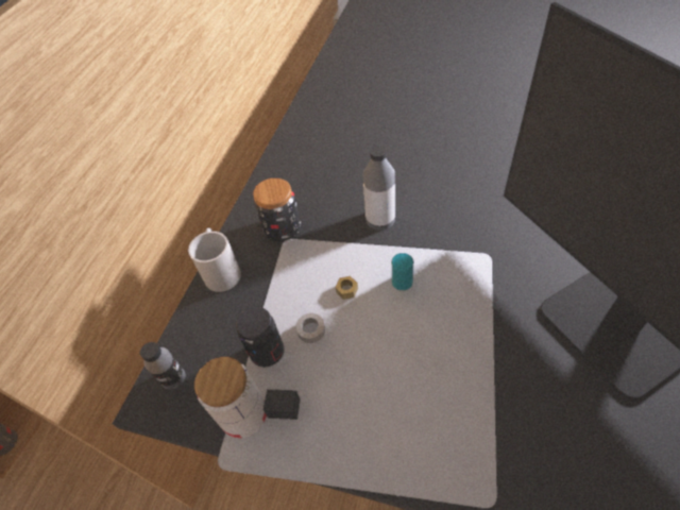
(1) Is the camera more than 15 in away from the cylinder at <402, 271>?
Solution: Yep.
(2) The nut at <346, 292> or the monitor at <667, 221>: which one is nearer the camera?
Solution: monitor
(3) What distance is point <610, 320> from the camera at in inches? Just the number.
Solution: 34
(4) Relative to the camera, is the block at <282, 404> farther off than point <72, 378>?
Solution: Nope.
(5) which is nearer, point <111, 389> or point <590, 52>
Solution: point <590, 52>
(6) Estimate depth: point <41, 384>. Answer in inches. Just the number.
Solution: 35
